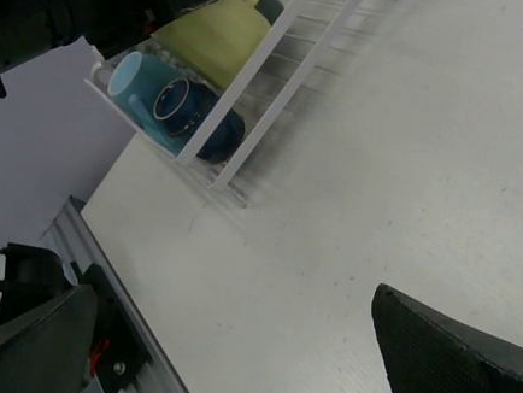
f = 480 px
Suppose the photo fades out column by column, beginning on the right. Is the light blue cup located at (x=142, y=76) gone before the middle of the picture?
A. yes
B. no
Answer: B.
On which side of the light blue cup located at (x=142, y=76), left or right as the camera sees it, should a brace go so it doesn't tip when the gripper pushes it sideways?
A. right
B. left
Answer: B.
